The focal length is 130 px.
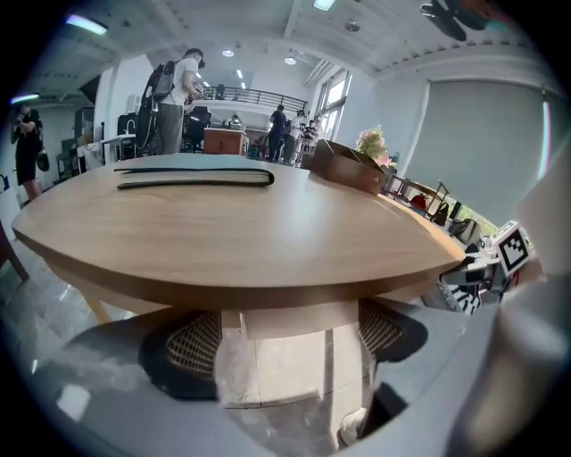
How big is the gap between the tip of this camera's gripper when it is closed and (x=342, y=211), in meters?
0.08

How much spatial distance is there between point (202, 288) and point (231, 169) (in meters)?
0.10

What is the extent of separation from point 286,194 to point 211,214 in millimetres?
73

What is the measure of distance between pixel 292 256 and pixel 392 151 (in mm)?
2532

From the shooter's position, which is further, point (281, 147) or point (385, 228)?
point (281, 147)

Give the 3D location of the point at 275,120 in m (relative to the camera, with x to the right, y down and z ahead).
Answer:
(-0.407, -3.043, 3.017)

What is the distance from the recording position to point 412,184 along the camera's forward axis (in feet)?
4.11

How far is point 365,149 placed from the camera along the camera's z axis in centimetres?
39.2

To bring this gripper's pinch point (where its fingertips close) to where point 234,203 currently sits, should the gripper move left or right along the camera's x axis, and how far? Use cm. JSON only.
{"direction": "left", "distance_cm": 4.3}

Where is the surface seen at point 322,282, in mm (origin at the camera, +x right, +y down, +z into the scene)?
(11, 16, 42)

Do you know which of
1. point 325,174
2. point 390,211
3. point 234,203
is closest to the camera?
point 234,203

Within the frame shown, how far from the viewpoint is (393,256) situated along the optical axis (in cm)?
6.7

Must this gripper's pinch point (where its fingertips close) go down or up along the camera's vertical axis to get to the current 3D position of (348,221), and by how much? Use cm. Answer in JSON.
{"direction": "up", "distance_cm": 6.2}

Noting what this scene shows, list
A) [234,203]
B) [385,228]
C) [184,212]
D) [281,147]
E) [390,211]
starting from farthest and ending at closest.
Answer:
1. [281,147]
2. [390,211]
3. [385,228]
4. [234,203]
5. [184,212]

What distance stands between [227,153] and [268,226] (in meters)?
2.30

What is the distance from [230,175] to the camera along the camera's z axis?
108mm

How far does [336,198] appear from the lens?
0.16 meters

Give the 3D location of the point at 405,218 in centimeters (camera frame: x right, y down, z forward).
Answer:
(19.3, -2.5, 18.5)

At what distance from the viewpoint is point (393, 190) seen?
5.386 ft

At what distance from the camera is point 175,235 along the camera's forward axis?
44 mm

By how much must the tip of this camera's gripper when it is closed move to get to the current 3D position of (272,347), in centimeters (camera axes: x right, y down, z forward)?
(-6.2, 29.7, 22.8)

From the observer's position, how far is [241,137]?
1.68 meters

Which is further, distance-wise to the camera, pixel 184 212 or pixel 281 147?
pixel 281 147

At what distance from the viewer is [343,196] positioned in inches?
7.00

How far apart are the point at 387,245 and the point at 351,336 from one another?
0.52m

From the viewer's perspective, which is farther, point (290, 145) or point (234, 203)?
point (290, 145)

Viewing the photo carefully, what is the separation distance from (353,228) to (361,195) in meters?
0.22
